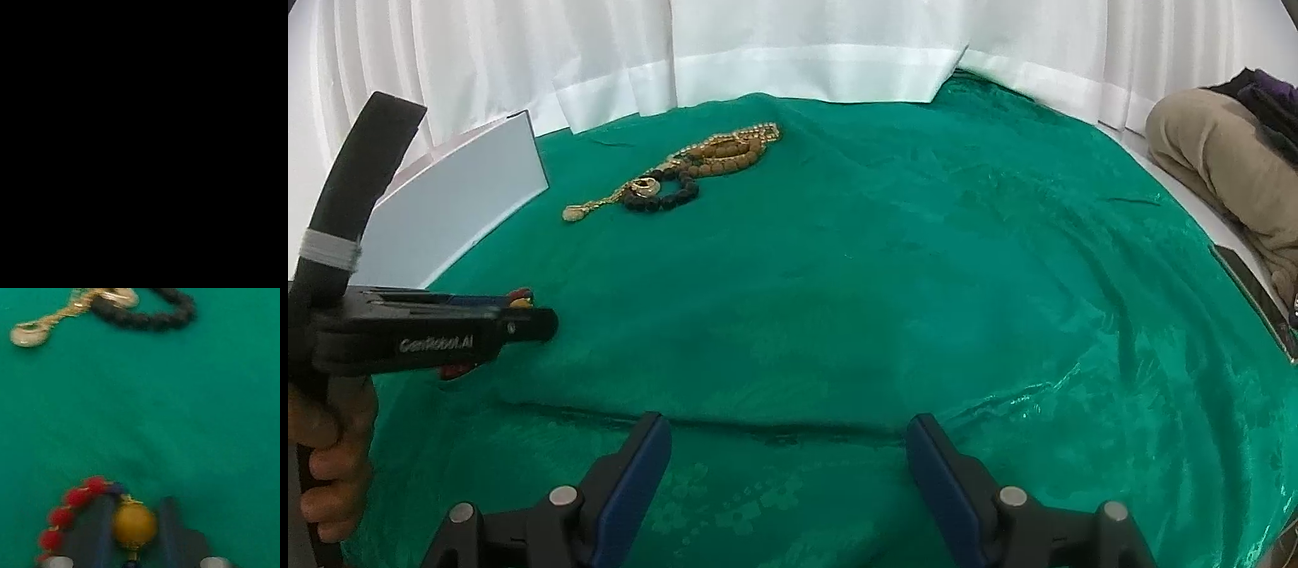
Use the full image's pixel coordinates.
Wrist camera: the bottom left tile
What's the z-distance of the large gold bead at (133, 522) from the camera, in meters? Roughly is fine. 0.11 m
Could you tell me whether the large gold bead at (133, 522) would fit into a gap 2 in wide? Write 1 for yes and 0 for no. 1
